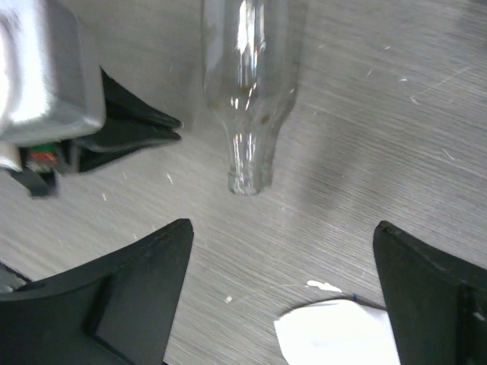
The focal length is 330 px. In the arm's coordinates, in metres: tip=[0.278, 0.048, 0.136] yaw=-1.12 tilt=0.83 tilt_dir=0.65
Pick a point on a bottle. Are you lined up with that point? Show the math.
Bottle: at (249, 81)
Spot straight below the gripper: (315, 198)
Offset right in the picture ~ -0.055 m
Offset up in the picture ~ 0.099 m
Picture right, in the arm's axes = (cos(yaw), sin(yaw)) = (cos(-1.12), sin(-1.12)) = (0.436, -0.900)
Picture up, in the arm's axes = (-sin(yaw), cos(yaw)) = (0.900, 0.436)
Move = offset right * picture right + offset up * picture up = -0.055 * (0.436, -0.900) + 0.099 * (0.900, 0.436) = (0.065, 0.093) m
Goal = tip + move = (0.278, 0.048) + (0.065, 0.093) = (0.343, 0.141) m
Length of the move = sqrt(0.065**2 + 0.093**2) = 0.113 m
Lined up (within 0.02 m)? 0.113 >= 0.02, so no
